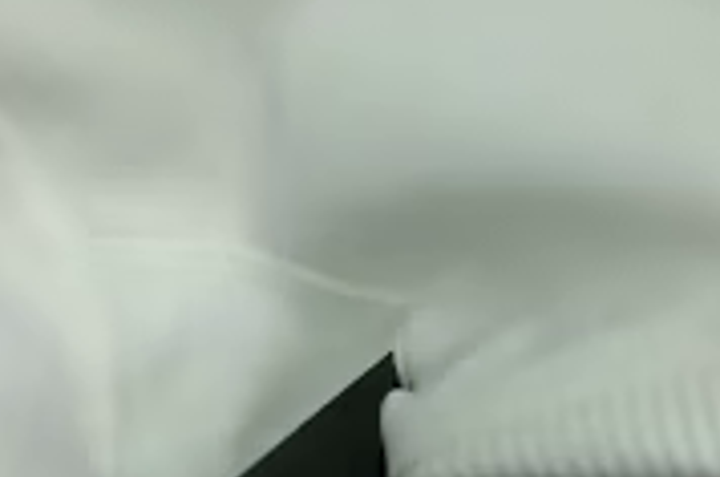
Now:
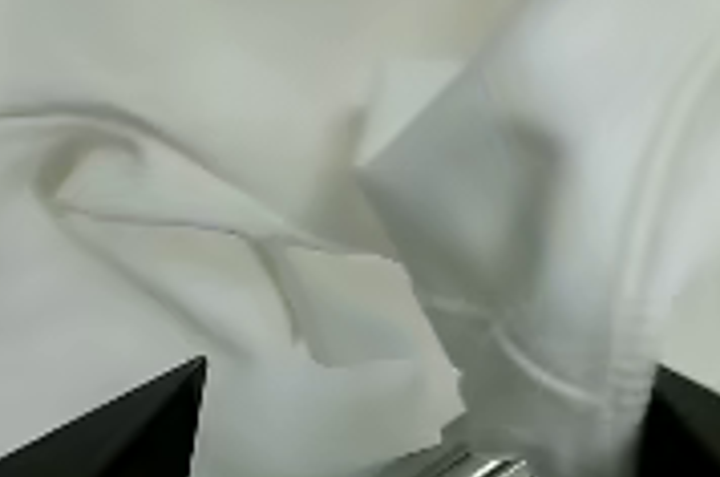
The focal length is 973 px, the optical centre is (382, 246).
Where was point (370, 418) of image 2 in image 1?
out of view
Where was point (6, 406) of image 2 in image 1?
out of view
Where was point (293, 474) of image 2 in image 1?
out of view
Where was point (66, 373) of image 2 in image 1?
out of view
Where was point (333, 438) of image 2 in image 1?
out of view
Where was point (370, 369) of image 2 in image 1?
out of view
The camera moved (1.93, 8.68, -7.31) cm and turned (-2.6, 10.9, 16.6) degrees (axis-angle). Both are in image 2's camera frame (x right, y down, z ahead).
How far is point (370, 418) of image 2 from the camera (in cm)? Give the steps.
Same point in image 1: out of view, so can't triangulate
Estimated depth ≈ 35.3 cm
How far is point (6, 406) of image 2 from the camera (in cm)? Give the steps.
Same point in image 1: out of view, so can't triangulate
Estimated depth ≈ 27.0 cm
